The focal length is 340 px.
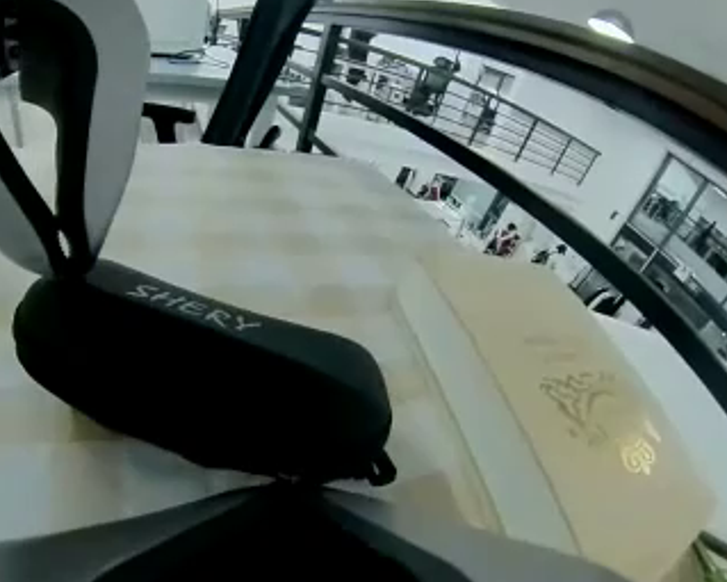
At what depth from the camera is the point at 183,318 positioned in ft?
0.322

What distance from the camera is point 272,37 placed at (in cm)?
39.7

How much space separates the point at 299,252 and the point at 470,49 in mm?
505

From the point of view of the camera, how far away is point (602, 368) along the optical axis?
0.193 metres

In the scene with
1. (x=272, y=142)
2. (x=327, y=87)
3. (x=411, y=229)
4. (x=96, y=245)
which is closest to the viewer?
(x=96, y=245)

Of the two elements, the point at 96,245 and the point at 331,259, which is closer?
the point at 96,245

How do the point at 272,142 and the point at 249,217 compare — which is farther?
the point at 272,142

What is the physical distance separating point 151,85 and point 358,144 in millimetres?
3595

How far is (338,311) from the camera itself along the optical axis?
225 millimetres

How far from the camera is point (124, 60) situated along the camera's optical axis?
0.085 meters

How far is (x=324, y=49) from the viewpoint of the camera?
94.1 cm

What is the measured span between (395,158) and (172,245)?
4.354 metres

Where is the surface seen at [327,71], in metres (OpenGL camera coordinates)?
(-0.093, 0.685, -0.987)

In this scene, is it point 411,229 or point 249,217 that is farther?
point 411,229

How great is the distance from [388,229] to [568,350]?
205mm

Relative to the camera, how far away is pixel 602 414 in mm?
160

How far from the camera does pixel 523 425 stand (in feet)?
0.459

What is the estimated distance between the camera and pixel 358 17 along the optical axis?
747 millimetres

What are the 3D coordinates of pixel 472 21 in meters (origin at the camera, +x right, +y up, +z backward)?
(0.190, 0.431, -0.486)

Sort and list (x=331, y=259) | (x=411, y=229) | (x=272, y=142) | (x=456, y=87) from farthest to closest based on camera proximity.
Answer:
(x=456, y=87), (x=272, y=142), (x=411, y=229), (x=331, y=259)

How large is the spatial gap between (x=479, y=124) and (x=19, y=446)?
5.508 metres

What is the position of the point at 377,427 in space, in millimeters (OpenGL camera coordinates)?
(6, -52, -126)

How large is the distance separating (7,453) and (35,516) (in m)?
0.032
